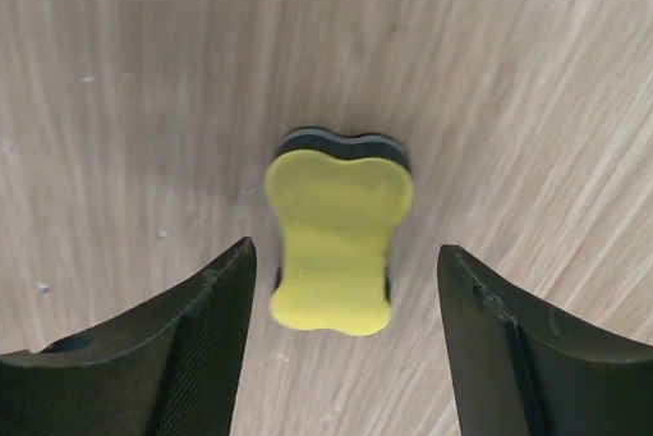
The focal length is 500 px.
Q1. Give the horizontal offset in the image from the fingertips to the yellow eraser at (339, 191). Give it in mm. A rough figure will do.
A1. Left 3 millimetres

